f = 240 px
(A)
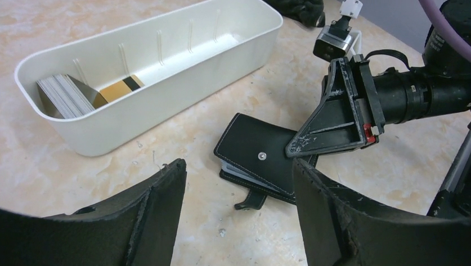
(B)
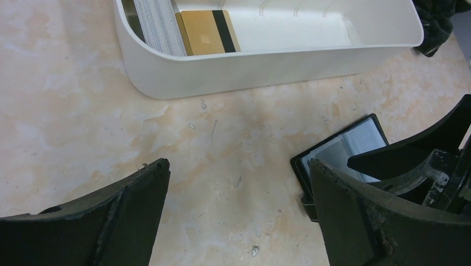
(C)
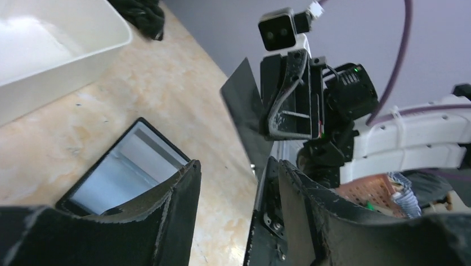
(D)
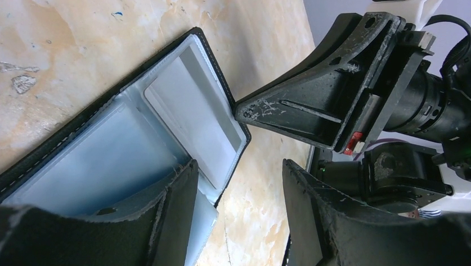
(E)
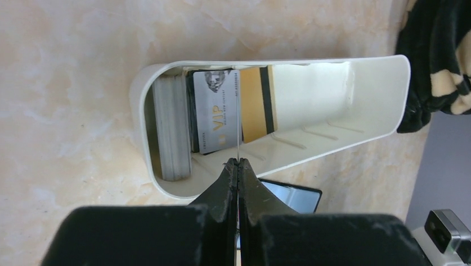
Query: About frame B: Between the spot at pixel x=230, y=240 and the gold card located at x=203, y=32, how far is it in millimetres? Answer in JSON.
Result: {"answer_mm": 204}
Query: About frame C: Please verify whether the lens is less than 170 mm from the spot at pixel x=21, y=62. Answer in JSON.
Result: {"answer": false}
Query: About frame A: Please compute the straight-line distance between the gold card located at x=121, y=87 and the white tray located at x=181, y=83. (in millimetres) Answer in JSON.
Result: {"answer_mm": 105}
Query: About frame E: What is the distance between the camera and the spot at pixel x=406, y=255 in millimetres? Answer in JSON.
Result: {"answer_mm": 30}
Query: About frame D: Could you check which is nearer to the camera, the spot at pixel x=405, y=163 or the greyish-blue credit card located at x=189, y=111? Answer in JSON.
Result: {"answer": "greyish-blue credit card located at x=189, y=111"}
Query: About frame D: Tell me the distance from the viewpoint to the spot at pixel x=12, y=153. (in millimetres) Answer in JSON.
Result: {"answer_mm": 86}
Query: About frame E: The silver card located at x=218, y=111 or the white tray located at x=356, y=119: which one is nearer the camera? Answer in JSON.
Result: {"answer": "silver card"}
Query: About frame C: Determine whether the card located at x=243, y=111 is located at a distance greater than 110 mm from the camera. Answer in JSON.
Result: {"answer": true}
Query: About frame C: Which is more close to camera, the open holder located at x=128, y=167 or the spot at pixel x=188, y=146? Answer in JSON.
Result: {"answer": "open holder located at x=128, y=167"}
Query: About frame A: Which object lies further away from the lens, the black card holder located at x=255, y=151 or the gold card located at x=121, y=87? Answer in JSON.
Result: {"answer": "gold card"}
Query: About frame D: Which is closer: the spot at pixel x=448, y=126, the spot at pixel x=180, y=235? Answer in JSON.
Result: {"answer": "spot at pixel x=180, y=235"}
